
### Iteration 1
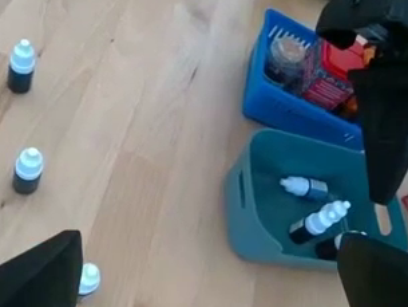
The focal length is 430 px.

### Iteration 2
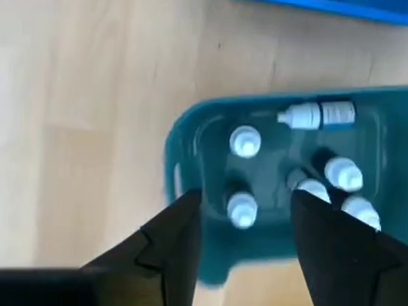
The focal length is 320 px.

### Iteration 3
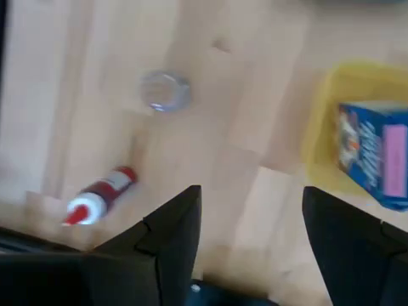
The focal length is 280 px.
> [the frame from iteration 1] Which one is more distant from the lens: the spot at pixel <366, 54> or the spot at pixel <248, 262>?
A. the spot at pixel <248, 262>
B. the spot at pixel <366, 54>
B
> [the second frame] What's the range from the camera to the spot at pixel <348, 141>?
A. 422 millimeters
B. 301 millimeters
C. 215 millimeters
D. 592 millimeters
C
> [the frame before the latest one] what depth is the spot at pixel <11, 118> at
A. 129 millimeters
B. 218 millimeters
B
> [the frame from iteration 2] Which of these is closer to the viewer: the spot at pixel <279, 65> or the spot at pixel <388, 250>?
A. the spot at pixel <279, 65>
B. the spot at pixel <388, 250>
B
